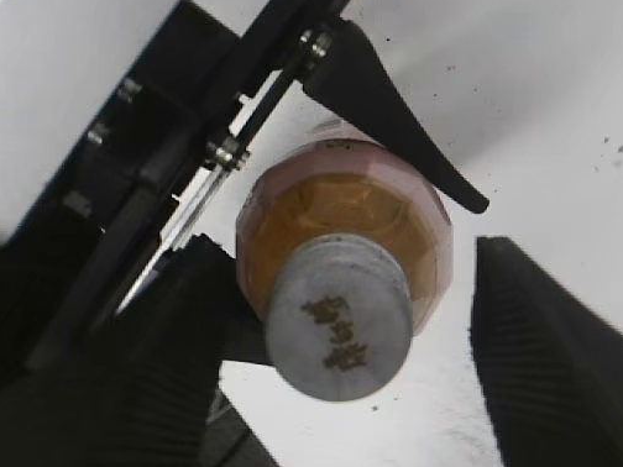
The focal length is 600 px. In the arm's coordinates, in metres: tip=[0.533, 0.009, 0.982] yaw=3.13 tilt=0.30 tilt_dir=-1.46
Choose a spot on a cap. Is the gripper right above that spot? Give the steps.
Cap: pixel (338, 318)
Spot straight below the gripper: (350, 286)
Offset right in the image ≈ -0.003 m
Offset up in the image ≈ -0.004 m
Image right, in the arm's axes = (cos(yaw), sin(yaw)) = (cos(3.13), sin(3.13)) = (-1.000, 0.012)
Image up, in the arm's axes = (-sin(yaw), cos(yaw)) = (-0.012, -1.000)
Move = offset right * image right + offset up * image up = -0.003 * (-1.000, 0.012) + (-0.004) * (-0.012, -1.000) = (0.003, 0.004) m
Goal = tip + move = (0.533, 0.009) + (0.003, 0.004) = (0.536, 0.013) m
Distance to move = sqrt(0.003^2 + 0.004^2) = 0.005 m
Lined up (within 0.02 m)? 0.005 < 0.02, so yes
